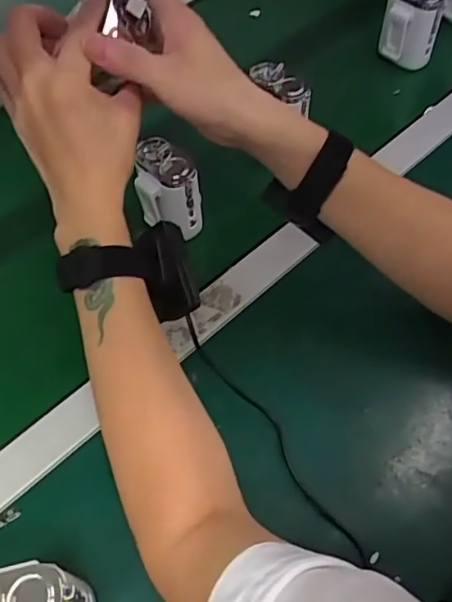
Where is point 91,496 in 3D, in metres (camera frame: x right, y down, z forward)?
(-0.102, 0.149, 0.403)

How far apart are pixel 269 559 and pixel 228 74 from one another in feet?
0.980

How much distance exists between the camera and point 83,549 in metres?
0.383

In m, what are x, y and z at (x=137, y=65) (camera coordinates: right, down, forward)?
(-0.058, -0.155, 0.357)

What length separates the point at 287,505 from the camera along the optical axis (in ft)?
1.288

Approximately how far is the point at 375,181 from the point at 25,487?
35.0 cm

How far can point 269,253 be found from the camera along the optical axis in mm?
525

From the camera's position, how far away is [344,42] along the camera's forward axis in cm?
73.4

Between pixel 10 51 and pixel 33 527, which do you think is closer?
pixel 10 51

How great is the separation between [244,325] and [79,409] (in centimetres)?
15.9

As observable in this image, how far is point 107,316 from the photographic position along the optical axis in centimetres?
35.1

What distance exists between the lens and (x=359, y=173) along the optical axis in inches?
15.57

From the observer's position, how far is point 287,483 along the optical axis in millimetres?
402

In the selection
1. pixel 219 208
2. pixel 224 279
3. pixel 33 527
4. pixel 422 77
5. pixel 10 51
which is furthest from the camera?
pixel 422 77

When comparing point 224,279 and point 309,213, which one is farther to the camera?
point 224,279

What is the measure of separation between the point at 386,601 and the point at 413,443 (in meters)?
0.235

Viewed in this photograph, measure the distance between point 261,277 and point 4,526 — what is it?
29.8 cm

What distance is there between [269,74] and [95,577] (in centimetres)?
48.6

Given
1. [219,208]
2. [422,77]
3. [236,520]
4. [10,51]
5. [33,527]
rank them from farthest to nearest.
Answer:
[422,77], [219,208], [33,527], [10,51], [236,520]

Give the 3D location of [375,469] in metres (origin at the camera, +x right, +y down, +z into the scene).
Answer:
(0.114, 0.129, 0.414)

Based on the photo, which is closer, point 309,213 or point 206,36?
point 206,36

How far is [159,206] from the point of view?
1.676 ft

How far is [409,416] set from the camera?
1.422ft
